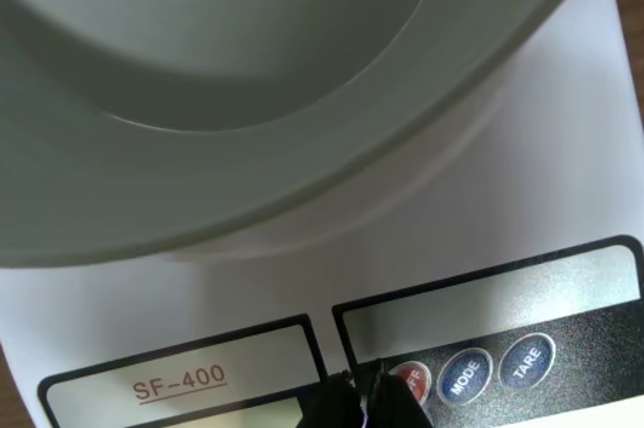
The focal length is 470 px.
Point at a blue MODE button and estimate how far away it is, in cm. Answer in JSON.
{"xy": [464, 378], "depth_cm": 10.7}
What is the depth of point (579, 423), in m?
0.109
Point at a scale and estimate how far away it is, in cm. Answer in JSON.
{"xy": [470, 268], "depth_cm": 10.1}
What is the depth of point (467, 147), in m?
0.097
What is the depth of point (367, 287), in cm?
10.3
